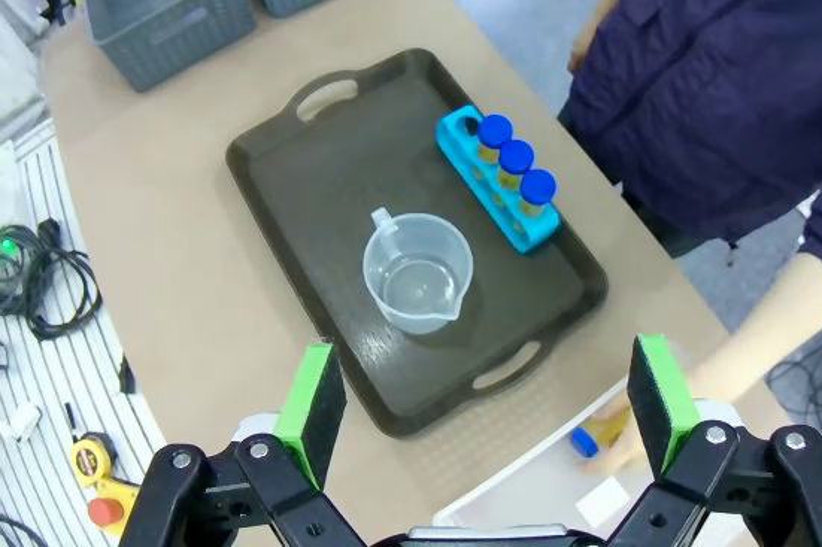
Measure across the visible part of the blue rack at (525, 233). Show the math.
True size ≈ 17.3 cm
Edge pixels: (447, 116), (544, 240)
Size in the image = √((544 − 447)² + (240 − 116)²) = 157 px
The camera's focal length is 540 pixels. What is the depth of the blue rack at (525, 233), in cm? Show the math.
Depth = focal length × true size ÷ size in the image = 540 × 17.3 ÷ 157 = 59.5 cm
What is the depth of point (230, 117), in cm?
63.9
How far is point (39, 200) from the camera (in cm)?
69.5
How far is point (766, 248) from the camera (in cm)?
166.1
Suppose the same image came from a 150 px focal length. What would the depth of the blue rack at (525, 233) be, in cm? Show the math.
Depth = focal length × true size ÷ size in the image = 150 × 17.3 ÷ 157 = 16.5 cm
